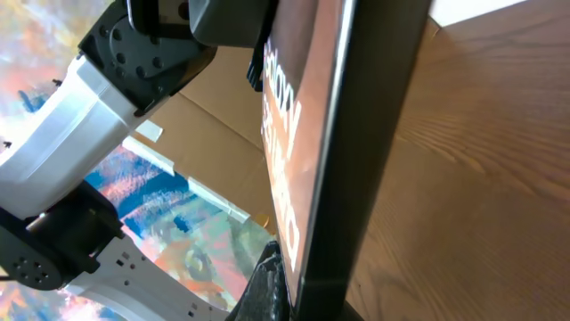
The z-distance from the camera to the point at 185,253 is 96.8 cm.
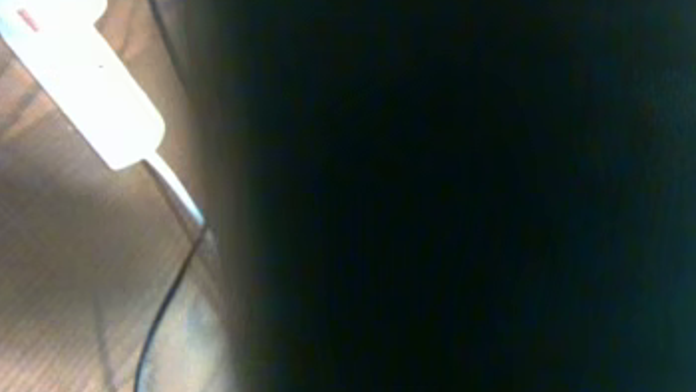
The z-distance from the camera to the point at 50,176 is 47.8 cm.
